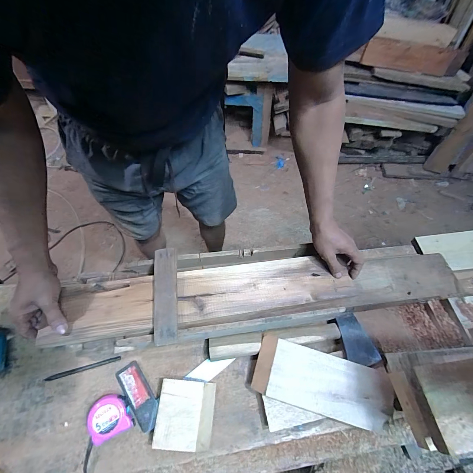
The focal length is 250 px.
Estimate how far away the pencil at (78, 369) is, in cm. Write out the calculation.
Edges: (43, 380), (121, 357)
Physical size parallel to the image plane: about 16.1 cm
Size in pixels = sqrt((121 - 43)^2 + (380 - 357)^2) = 81 px
Depth = focal length * physical size / size in pixels = 250 * 16.1 / 81 = 49.7 cm
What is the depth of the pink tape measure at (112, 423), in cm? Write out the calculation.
Edges: (87, 430), (129, 406)
Physical size parallel to the image plane: about 8.6 cm
Size in pixels = sqrt((129 - 87)^2 + (430 - 406)^2) = 48 px
Depth = focal length * physical size / size in pixels = 250 * 8.6 / 48 = 44.8 cm
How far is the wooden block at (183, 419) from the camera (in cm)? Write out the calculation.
Edges: (188, 380), (180, 452)
Physical size parallel to the image plane: about 13.4 cm
Size in pixels = sqrt((188 - 180)^2 + (452 - 380)^2) = 72 px
Depth = focal length * physical size / size in pixels = 250 * 13.4 / 72 = 46.5 cm
